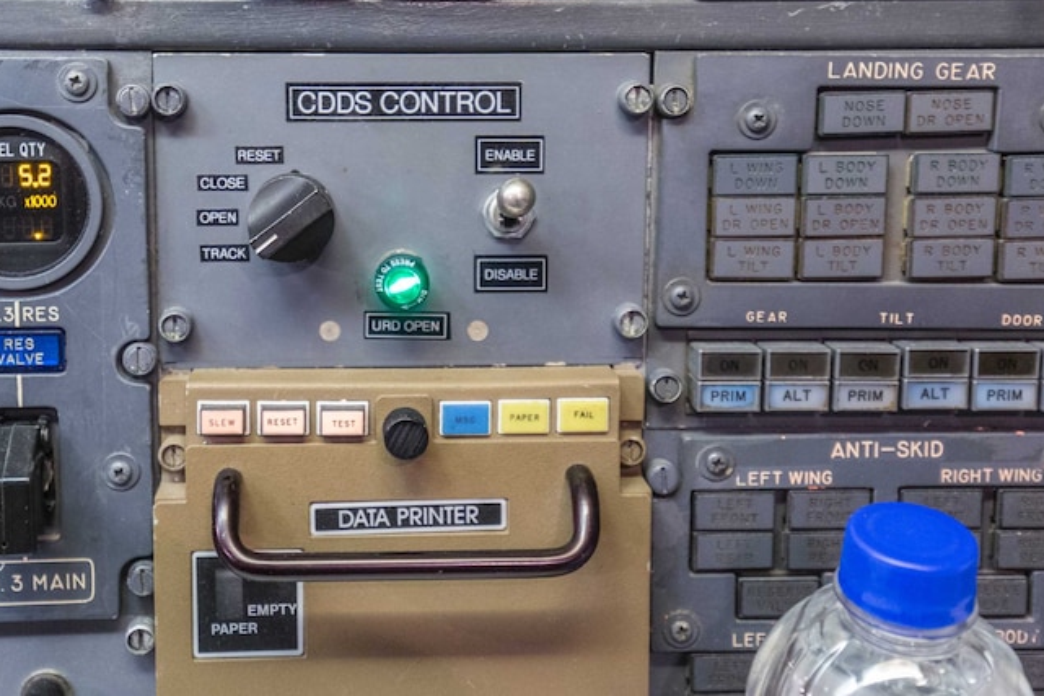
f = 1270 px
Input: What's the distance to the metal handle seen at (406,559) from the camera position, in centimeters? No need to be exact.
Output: 35
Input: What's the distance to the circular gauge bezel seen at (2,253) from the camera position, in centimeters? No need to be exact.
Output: 37
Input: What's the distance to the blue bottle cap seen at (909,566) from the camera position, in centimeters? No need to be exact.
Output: 30
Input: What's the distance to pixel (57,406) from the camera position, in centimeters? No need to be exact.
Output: 37
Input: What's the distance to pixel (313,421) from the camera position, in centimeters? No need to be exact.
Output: 36
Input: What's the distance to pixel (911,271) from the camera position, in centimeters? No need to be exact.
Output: 37
